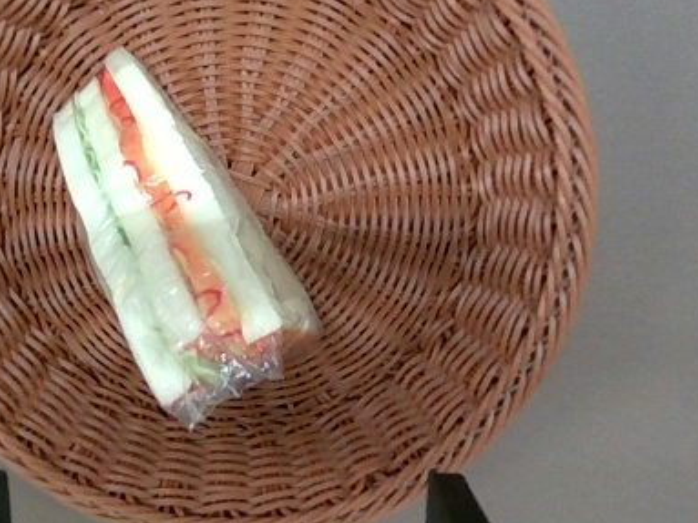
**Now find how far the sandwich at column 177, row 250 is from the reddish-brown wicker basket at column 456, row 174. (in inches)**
Approx. 5.7 in.

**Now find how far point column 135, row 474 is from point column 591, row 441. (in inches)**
Approx. 8.9 in.

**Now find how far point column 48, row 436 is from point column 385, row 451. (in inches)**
Approx. 6.0 in.

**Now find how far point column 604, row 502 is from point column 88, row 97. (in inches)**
Approx. 12.6 in.

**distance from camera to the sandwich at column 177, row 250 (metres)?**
Approx. 0.230 m.

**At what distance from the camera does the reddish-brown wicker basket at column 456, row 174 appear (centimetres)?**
Approx. 32.3 cm.

